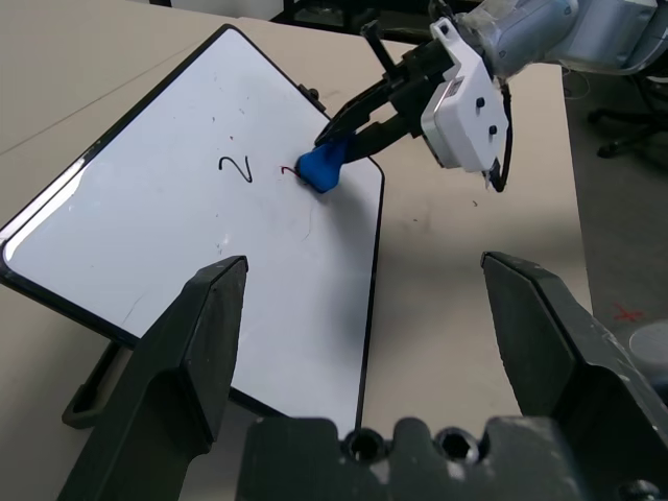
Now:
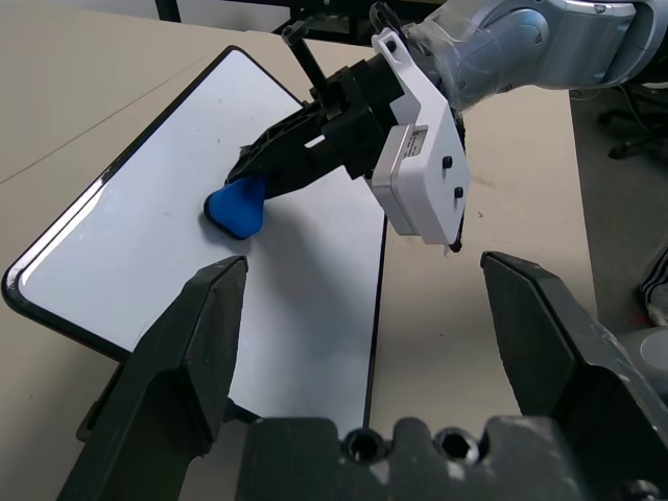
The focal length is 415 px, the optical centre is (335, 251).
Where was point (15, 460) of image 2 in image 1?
out of view
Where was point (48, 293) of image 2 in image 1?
[35, 265]
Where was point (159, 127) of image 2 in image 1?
[152, 102]
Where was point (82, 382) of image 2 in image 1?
[69, 365]
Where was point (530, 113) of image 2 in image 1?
[525, 105]
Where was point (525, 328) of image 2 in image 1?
on the gripper
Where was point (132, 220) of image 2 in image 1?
[123, 195]
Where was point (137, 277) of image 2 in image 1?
[128, 252]
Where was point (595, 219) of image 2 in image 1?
[583, 216]
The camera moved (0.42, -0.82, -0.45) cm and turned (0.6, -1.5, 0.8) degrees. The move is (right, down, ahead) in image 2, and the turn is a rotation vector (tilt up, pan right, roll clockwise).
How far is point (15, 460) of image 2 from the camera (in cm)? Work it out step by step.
In image 1: out of view, so can't triangulate
Depth by eye ≈ 22.5 cm
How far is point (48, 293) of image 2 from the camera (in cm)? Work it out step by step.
In image 1: (35, 265)
Lens distortion: small
Corrected for the turn = (35, 265) rotated by (-0.6, 1.5, -0.8) degrees = (51, 273)
Disparity in y = 273 − 293 = -20 px
Pixels from centre = 273 − 251 = 22 px
Depth = (focal length × move down − pixels from centre × move ahead) ÷ disparity = (415 × (-0.82) − 22 × (-0.45)) ÷ (-20) = (-340.3 − (-9.9)) ÷ (-20) = -330.4 ÷ (-20) = 16.5 cm
